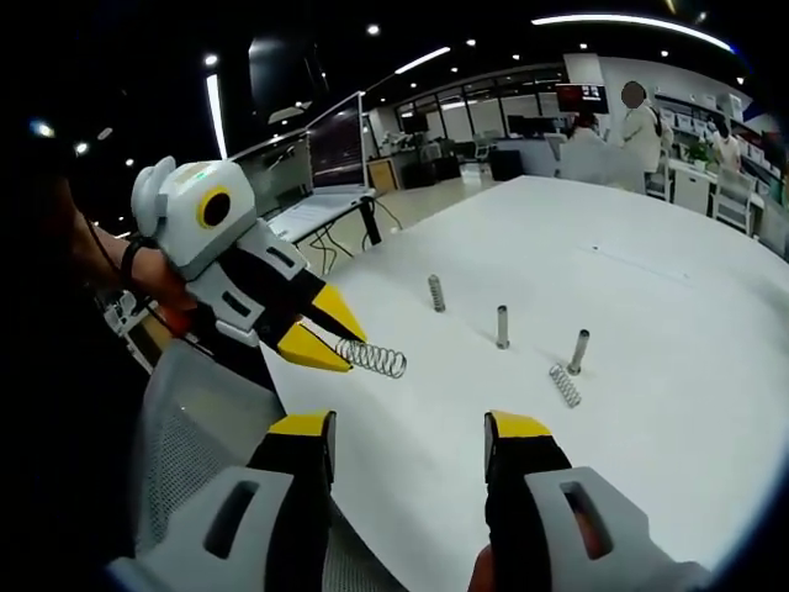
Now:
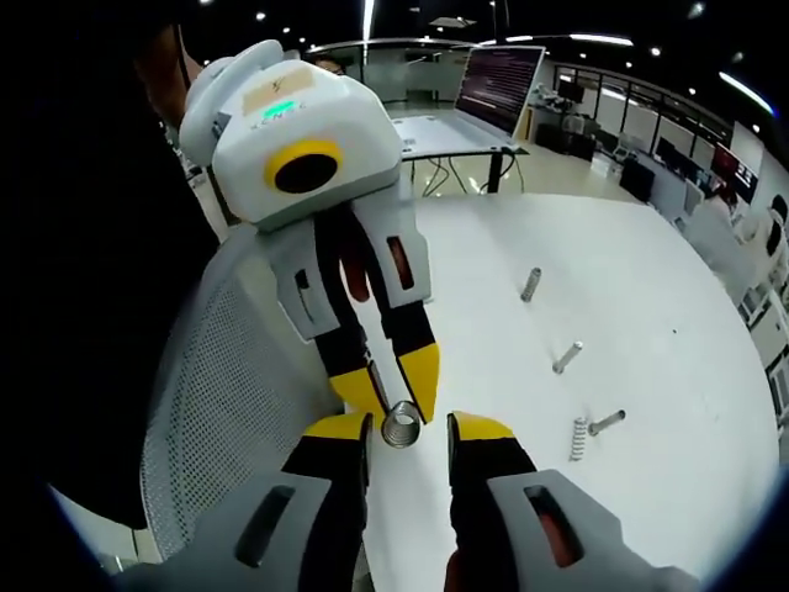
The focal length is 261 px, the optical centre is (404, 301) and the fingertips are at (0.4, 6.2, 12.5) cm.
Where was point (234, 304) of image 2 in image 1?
[178, 424]
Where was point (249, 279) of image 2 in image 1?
[184, 398]
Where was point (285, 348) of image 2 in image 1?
[226, 443]
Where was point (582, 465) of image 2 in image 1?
[585, 402]
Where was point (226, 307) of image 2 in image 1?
[172, 429]
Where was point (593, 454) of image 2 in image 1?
[586, 388]
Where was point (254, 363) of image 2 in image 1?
[207, 463]
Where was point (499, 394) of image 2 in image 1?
[458, 394]
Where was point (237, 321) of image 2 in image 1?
[184, 435]
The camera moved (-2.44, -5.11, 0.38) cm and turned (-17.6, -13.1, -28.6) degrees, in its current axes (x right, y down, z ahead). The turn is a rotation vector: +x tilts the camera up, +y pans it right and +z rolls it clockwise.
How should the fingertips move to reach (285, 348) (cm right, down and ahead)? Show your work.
Same point in image 1: (226, 443)
Lens distortion: too large to triangulate
Estimated depth ≈ 28.1 cm
Right of the camera ≈ -14.0 cm
Down from the camera ≈ 5.5 cm
From the fingertips = (right, down, depth) − fingertips = (-14.0, 5.5, 28.1) − (0.4, 6.2, 12.5) = (-14.4, -0.7, 15.6) cm
If I closed now, would that point be between the fingertips? no
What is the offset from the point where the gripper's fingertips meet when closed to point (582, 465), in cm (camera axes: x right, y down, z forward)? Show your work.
Same point in image 1: (585, 402)
Lens distortion: too large to triangulate
Estimated depth ≈ 19.6 cm
Right of the camera ≈ 19.8 cm
Down from the camera ≈ 18.2 cm
From the fingertips = (right, down, depth) − fingertips = (19.8, 18.2, 19.6) − (0.4, 6.2, 12.5) = (19.4, 12.0, 7.1) cm
If I closed now, would that point be between the fingertips? no
